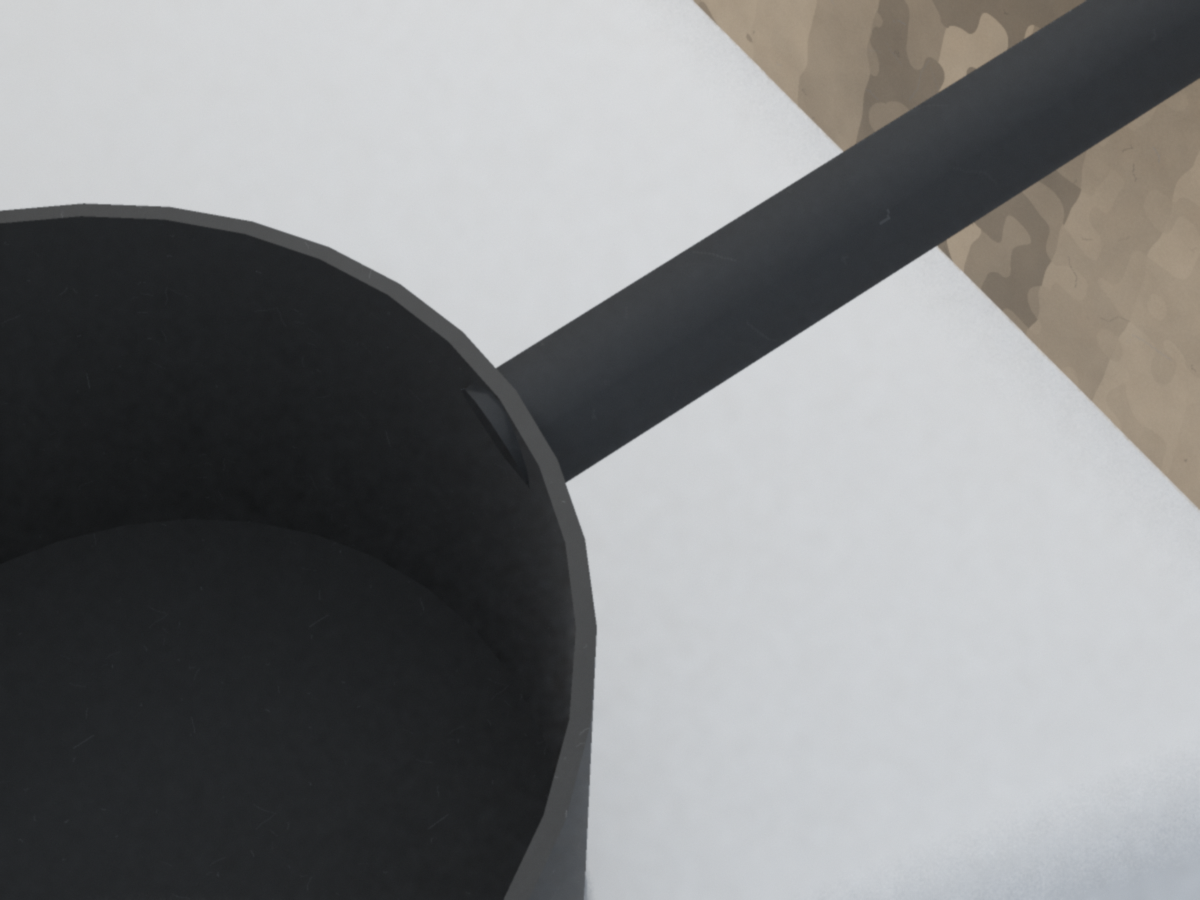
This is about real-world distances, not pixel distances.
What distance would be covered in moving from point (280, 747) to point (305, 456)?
57 mm

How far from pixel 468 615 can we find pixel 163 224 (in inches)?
4.02

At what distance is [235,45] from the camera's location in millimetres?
448

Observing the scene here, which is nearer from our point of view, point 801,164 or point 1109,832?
point 1109,832

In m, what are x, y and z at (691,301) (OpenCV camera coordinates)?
(0.015, -0.024, 0.265)

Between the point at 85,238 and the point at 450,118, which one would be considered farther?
the point at 450,118

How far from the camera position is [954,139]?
0.272 m

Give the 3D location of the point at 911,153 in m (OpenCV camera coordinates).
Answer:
(0.051, -0.048, 0.272)

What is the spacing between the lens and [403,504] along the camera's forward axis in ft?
1.064

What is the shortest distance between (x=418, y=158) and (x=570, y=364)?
0.177 m

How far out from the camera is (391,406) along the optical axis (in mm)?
299

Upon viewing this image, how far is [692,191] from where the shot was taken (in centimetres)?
41.6

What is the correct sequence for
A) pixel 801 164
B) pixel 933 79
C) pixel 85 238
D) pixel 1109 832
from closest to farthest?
pixel 85 238, pixel 1109 832, pixel 801 164, pixel 933 79

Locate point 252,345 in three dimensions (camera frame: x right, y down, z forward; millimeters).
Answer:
(-64, -19, 305)

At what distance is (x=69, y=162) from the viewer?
0.423 metres

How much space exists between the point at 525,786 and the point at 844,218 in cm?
12.6

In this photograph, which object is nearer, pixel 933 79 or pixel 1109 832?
pixel 1109 832

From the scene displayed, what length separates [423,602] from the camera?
1.128ft

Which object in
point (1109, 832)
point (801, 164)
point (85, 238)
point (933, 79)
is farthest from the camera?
point (933, 79)

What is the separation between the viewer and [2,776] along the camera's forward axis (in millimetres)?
322

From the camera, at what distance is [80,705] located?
33.1 centimetres

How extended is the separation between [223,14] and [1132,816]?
12.18 inches

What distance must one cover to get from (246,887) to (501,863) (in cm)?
4.7
